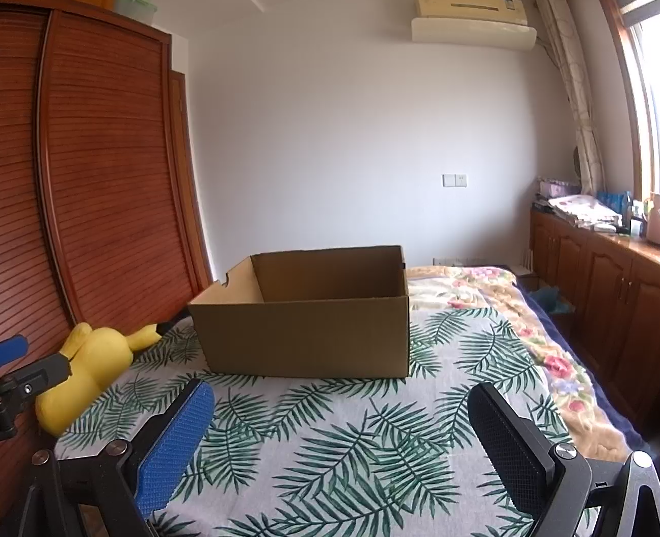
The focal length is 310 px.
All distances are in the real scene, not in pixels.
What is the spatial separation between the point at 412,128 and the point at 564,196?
1113mm

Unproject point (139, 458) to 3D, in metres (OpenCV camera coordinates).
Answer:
(-0.051, 0.048, 0.060)

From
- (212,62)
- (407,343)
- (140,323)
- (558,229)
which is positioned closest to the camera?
(407,343)

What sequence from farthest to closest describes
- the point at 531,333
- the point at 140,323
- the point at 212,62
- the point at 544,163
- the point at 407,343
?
1. the point at 212,62
2. the point at 544,163
3. the point at 140,323
4. the point at 531,333
5. the point at 407,343

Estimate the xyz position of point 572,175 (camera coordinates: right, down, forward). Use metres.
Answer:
(1.775, -0.733, 1.744)

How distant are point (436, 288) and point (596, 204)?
1.169m

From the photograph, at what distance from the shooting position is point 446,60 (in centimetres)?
170.9

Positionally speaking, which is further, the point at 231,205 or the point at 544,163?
the point at 231,205

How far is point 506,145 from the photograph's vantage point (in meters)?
1.815

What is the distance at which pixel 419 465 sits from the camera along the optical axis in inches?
10.02

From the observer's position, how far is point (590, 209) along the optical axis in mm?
1271

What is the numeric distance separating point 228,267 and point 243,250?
22.0cm

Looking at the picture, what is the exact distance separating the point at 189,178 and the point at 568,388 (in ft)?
8.373

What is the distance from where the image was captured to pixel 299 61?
1883 millimetres

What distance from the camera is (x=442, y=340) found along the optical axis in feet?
1.518

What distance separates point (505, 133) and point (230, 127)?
1.984 meters

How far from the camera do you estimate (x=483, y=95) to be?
1736 mm

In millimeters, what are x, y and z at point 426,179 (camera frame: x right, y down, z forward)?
(650, -617, 2017)

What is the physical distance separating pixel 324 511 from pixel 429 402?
18.5 cm

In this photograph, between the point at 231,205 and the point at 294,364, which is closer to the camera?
the point at 294,364

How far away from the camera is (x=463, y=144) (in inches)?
74.22

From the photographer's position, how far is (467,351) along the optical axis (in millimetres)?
426
